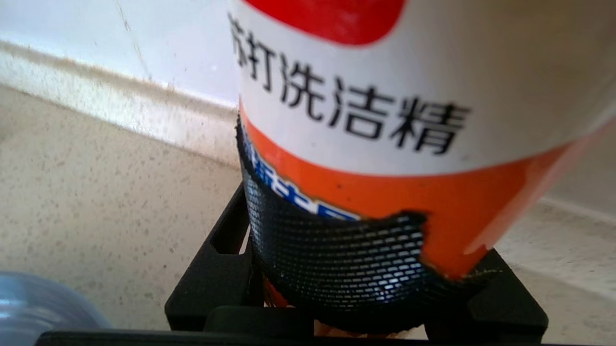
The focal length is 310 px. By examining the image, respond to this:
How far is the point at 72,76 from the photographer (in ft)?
0.819

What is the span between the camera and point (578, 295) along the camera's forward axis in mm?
173

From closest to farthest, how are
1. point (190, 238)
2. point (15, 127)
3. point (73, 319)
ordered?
point (73, 319)
point (190, 238)
point (15, 127)

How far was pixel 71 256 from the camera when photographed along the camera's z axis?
0.182 m

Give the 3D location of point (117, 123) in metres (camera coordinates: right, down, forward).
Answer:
(-0.157, -0.044, 0.254)

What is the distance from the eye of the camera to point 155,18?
19.4cm

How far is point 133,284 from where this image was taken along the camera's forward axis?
174 millimetres

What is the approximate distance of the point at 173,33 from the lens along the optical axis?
0.642 ft

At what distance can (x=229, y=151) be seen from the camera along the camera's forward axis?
0.760ft

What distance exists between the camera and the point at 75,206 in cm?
20.4

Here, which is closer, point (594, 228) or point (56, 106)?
point (594, 228)

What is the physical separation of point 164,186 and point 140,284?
7.0 centimetres

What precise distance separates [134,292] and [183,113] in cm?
12.4

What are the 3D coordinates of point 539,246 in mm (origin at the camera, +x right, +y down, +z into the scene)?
(135, 41, 182)

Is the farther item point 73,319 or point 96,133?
point 96,133

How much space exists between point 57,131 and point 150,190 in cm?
10.9

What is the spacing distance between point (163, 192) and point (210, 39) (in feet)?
0.346

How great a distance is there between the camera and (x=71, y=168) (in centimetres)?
22.4

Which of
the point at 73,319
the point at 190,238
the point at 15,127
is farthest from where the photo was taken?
the point at 15,127

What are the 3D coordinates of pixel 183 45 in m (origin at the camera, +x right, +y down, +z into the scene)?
(-0.080, -0.084, 0.199)

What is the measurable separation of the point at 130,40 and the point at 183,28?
48 millimetres

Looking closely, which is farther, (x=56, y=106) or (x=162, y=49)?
(x=56, y=106)

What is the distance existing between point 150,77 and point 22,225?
0.408 feet
